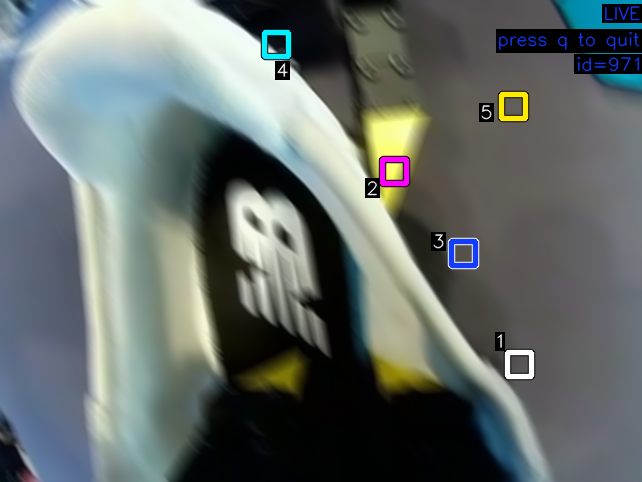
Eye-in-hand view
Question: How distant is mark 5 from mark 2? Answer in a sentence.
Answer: My estimate is 9.4 cm.

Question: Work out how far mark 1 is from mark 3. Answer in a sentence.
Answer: That's roughly 6.8 cm.

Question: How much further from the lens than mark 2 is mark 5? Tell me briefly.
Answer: 3.0 cm behind.

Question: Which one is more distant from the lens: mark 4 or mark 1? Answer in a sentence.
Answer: Mark 4 is the more distant one.

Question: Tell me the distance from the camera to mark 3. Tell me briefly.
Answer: Roughly 13.2 cm.

